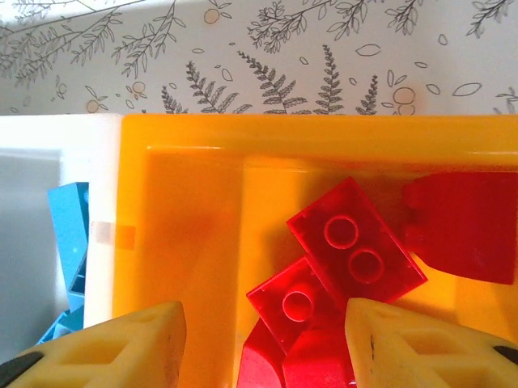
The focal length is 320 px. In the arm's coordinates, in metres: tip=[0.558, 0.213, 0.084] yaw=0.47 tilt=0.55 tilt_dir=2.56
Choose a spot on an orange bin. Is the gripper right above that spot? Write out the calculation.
Orange bin: pixel (213, 185)
Going straight down, the gripper lands at: (287, 287)
Gap right in the image ≈ -0.027 m
Gap up in the image ≈ 0.041 m
Image right, in the arm's axes = (cos(yaw), sin(yaw)) = (cos(0.47), sin(0.47)) = (0.892, 0.453)
Image up, in the arm's axes = (-sin(yaw), cos(yaw)) = (-0.453, 0.892)
Move = gap right × image right + gap up × image up = -0.027 × (0.892, 0.453) + 0.041 × (-0.453, 0.892) = (-0.043, 0.024) m
Goal = tip + move = (0.558, 0.213) + (-0.043, 0.024) = (0.515, 0.237) m
Distance to move = √((-0.043)² + 0.024²) = 0.049 m
Lined up (within 0.02 m)? 0.049 ≥ 0.02, so no
